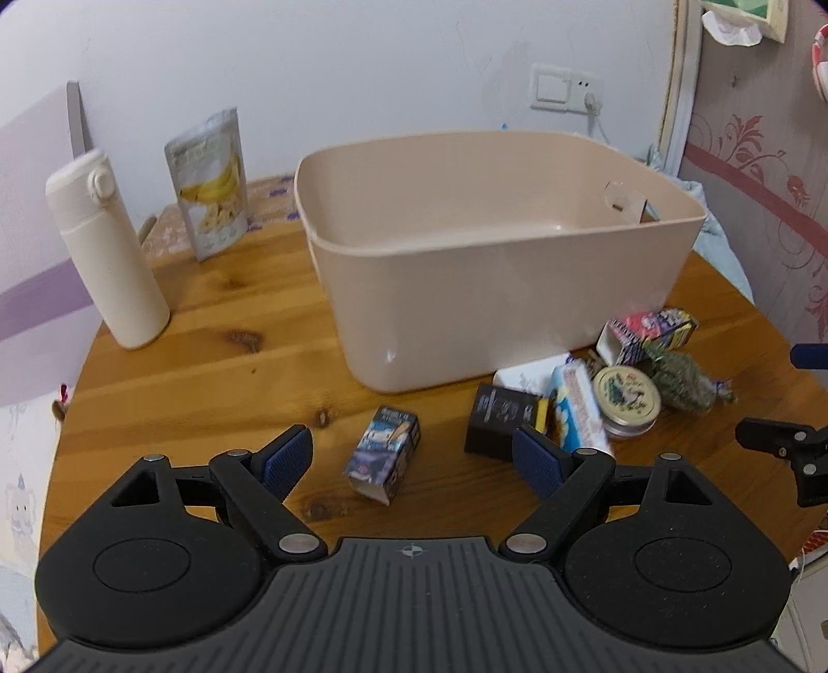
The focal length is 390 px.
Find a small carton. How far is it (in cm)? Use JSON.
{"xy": [375, 470], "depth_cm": 19.6}
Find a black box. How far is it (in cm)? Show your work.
Pixel: (501, 410)
Edge pixels: (499, 459), (515, 390)
Apparent size = √((515 - 499)² + (459 - 390)²) = 71 px
True size ≈ 4.2 cm
Depth = focal length × true size / apparent size = 390 × 4.2 / 71 = 23.1 cm
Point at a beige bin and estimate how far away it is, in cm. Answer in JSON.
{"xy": [464, 255], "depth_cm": 17.5}
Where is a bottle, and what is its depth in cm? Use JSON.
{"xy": [130, 319], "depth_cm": 28.0}
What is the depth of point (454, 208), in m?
0.378
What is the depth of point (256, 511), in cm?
7.0
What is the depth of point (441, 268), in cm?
17.8
